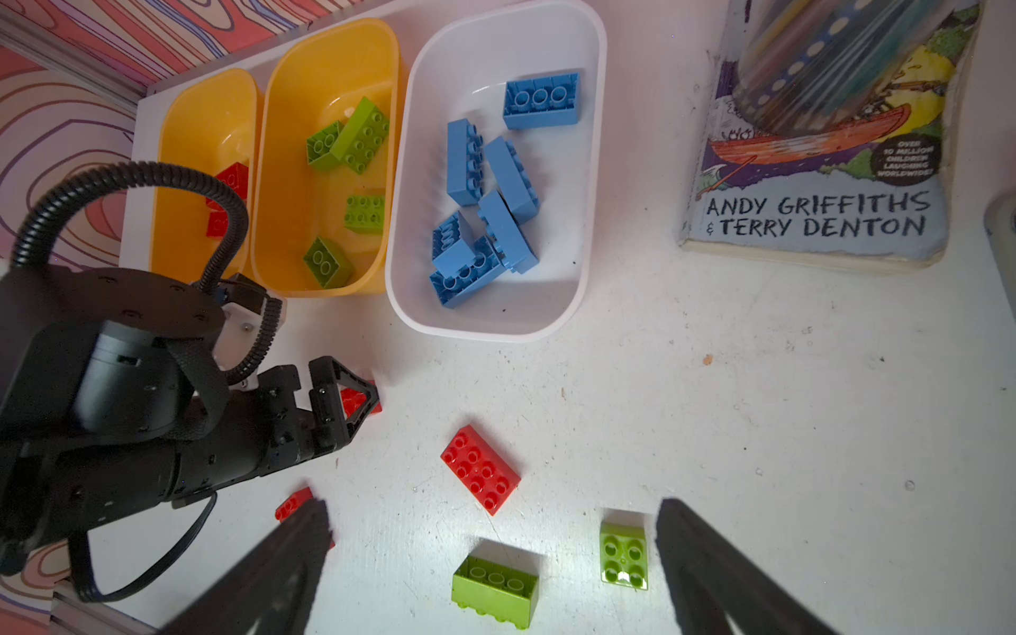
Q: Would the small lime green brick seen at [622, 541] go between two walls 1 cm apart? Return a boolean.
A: false
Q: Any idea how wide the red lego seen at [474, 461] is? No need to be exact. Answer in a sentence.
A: From the image, the width of the red lego seen at [474, 461] is estimated at 4 cm.
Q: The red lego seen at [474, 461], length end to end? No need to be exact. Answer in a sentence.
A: From one end to the other, the red lego seen at [474, 461] is roughly 6 cm.
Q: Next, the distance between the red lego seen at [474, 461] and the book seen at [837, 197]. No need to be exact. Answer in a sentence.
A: distance from the red lego seen at [474, 461] to the book seen at [837, 197] is roughly 31 cm
